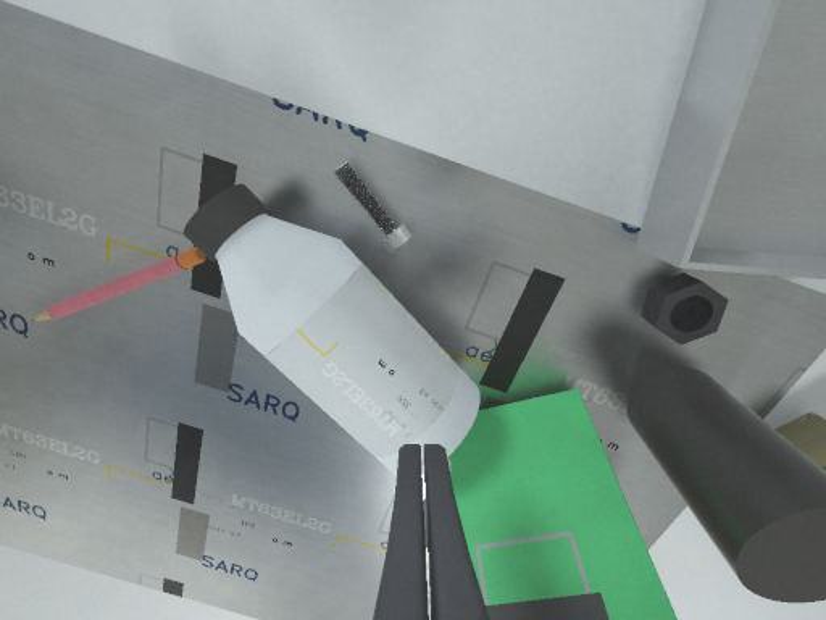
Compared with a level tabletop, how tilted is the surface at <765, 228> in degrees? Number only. 0
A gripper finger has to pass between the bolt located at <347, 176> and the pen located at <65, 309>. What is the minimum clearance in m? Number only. 0.077
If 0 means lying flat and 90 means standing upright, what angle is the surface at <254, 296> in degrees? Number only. 30
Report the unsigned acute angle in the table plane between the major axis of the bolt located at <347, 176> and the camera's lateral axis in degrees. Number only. 52
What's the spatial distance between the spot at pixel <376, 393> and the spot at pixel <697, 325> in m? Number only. 0.143
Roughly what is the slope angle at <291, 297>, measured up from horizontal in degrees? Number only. 22
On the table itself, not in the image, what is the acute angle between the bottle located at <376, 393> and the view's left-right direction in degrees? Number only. 48
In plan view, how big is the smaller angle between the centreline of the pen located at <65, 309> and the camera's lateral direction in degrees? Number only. 20
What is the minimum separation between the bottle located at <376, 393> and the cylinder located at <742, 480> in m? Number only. 0.082
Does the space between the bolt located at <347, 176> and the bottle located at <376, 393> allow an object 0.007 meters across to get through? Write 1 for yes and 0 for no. 1
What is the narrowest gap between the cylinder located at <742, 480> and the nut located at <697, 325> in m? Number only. 0.021
